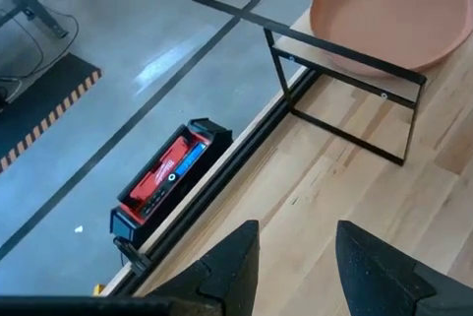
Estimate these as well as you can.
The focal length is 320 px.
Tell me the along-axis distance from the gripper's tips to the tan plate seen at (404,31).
Something like 32 centimeters.
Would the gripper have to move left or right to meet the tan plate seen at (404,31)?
For the tan plate seen at (404,31), it's right.
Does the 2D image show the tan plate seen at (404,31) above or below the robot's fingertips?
The tan plate seen at (404,31) appears above the robot's fingertips in the 2D image.
